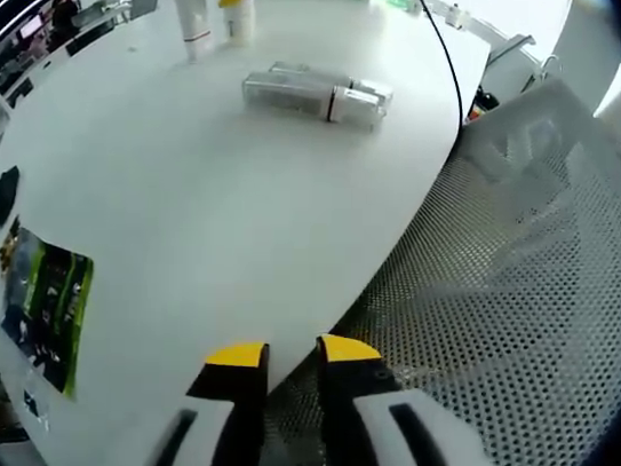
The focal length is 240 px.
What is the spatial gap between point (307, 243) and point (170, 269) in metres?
0.090

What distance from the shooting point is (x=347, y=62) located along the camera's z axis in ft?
0.894

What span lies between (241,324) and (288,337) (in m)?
0.028

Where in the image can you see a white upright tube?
[189,5]

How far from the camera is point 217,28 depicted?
32.3 centimetres

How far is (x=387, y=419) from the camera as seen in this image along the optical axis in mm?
53

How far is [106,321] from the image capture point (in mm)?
111

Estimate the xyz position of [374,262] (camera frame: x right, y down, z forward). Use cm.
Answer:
(4.2, 1.9, 15.4)

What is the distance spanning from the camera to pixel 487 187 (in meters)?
0.171

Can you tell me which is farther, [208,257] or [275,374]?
[208,257]

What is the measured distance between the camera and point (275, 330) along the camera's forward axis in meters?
0.129

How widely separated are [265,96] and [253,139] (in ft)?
0.145

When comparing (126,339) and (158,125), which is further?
(158,125)

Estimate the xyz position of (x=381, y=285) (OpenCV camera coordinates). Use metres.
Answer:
(0.047, 0.034, 0.152)

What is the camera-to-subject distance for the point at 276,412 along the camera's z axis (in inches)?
4.28

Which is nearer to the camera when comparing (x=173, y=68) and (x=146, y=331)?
(x=146, y=331)

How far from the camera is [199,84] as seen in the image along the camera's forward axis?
0.724 feet

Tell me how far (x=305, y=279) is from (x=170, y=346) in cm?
9.3

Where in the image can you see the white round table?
(186, 216)
